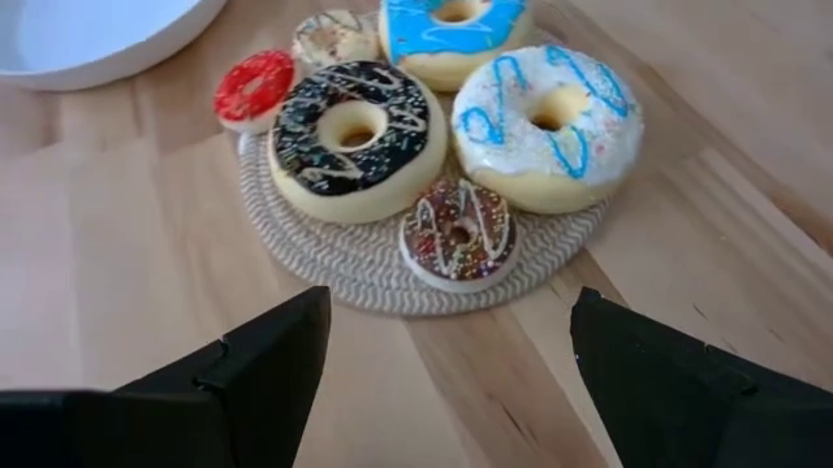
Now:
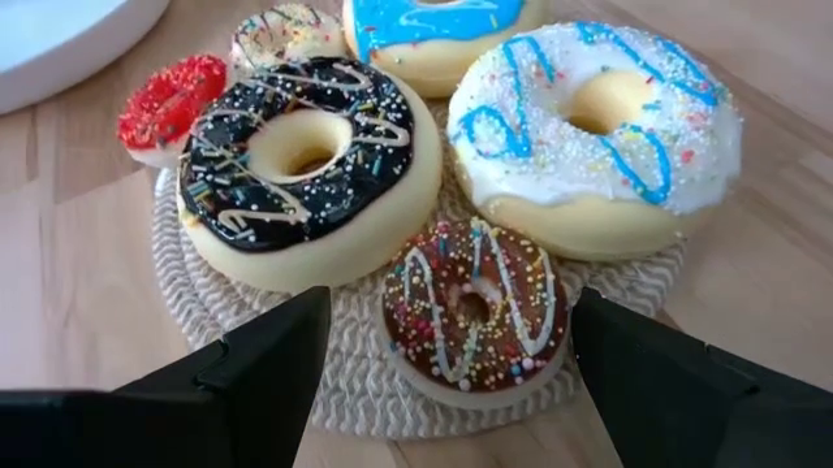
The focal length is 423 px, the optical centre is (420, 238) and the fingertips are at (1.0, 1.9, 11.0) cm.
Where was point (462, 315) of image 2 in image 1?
[453, 239]
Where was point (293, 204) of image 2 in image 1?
[351, 166]
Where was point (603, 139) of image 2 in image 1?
[550, 135]
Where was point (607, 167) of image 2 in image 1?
[549, 153]
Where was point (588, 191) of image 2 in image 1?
[536, 168]
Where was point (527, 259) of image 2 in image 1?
[493, 205]
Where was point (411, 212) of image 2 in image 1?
[424, 175]
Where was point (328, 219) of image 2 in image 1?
[373, 177]
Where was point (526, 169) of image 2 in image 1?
[499, 152]
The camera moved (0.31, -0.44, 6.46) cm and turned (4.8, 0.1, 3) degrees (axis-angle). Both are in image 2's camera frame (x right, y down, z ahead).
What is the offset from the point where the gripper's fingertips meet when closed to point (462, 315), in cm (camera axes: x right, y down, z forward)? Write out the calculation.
Match in image 1: (453, 239)
Lens distortion: small
Corrected for the turn = (453, 239) rotated by (-4.8, -0.1, -3) degrees = (453, 273)
Parallax in y = 273 - 315 = -42 px
Pixels from centre = 273 - 238 = 35 px
Depth = (focal length * move down - pixels from centre * move ahead) / parallax = (423 * (-0.44) - 35 * 6.46) / (-42) = (-186.12 - 226.1) / (-42) = -412.22 / (-42) = 9.8 cm
Right of the camera = (x - centre x) * depth / focal length = (462 - 420) * 9.8 / 423 = 1.0 cm
Down from the camera = (y - centre y) * depth / focal length = (315 - 238) * 9.8 / 423 = 1.8 cm
Offset = (right, down, depth) - fingertips = (1.0, 1.8, 9.8) - (1.0, 1.9, 11.0) = (0.0, -0.1, -1.2) cm
Between the fingers? yes
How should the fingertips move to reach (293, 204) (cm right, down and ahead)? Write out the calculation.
Match in image 1: (351, 166)
Lens distortion: small
Corrected for the turn = (351, 166) rotated by (-4.8, -0.1, -3) degrees = (348, 206)
Parallax in x = 348 - 293 = 55 px
Pixels from centre = 348 - 420 = -72 px
Depth = (focal length * move right - pixels from centre * move ahead) / parallax = (423 * 0.31 - (-72) * 6.46) / 55 = (131.13 - (-465.12)) / 55 = 596.25 / 55 = 10.8 cm
Right of the camera = (x - centre x) * depth / focal length = (293 - 420) * 10.8 / 423 = -3.2 cm
Down from the camera = (y - centre y) * depth / focal length = (204 - 238) * 10.8 / 423 = -0.9 cm
Offset = (right, down, depth) - fingertips = (-3.2, -0.9, 10.8) - (1.0, 1.9, 11.0) = (-4.2, -2.8, -0.2) cm
Between the fingers? no
